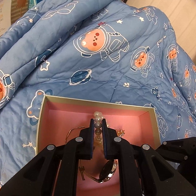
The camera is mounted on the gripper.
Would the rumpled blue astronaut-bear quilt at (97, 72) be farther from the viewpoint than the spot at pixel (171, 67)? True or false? false
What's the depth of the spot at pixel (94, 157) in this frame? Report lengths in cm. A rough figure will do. 13 centimetres
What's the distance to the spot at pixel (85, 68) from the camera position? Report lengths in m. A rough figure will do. 0.18 metres
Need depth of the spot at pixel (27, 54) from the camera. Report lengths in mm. 97 millimetres
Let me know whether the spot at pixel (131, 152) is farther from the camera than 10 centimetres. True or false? false
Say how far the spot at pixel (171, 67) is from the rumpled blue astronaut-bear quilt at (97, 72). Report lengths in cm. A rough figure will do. 35 centimetres
